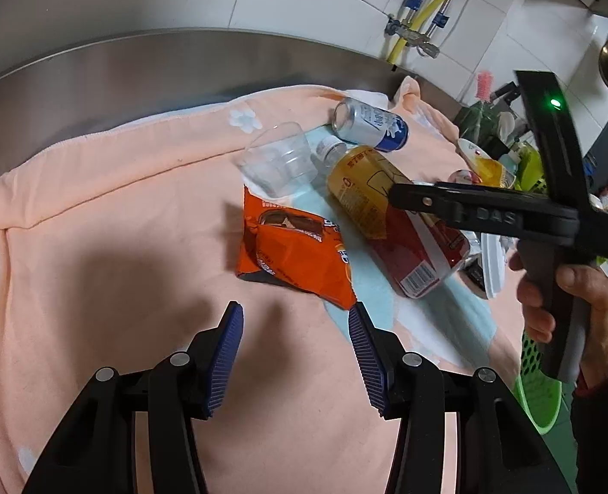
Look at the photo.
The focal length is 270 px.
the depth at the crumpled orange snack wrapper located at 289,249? About 6.3 in.
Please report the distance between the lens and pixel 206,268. Depth: 6.9 in.
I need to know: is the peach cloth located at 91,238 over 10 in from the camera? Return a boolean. False
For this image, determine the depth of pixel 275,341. Approximately 6.5 in.
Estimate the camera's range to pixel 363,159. 8.9 in from the camera.
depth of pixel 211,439 Estimated at 4.4 in.
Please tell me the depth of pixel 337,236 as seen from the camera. It's roughly 7.9 in from the lens.
